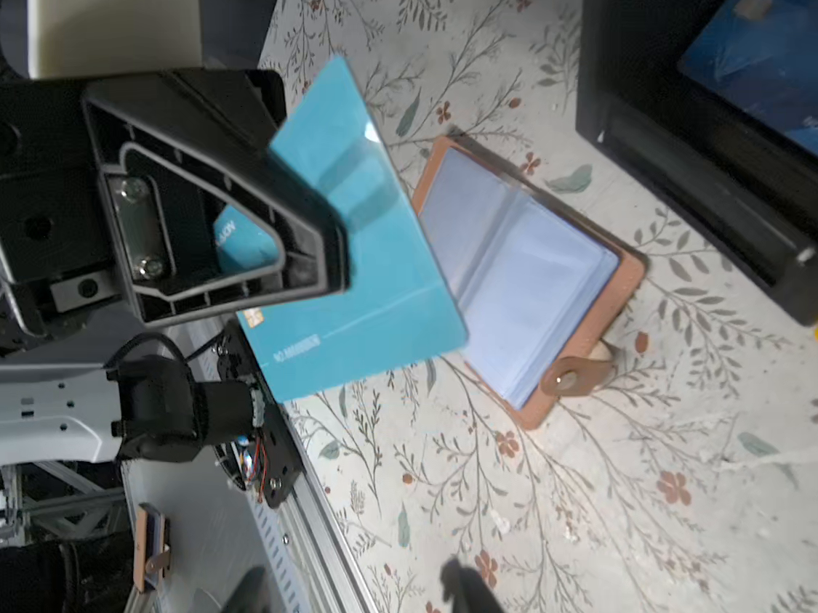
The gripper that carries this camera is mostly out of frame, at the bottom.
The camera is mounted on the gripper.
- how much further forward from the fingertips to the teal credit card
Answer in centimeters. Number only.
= 4.3
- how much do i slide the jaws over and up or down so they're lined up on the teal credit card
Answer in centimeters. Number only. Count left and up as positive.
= (1.2, 3.0)
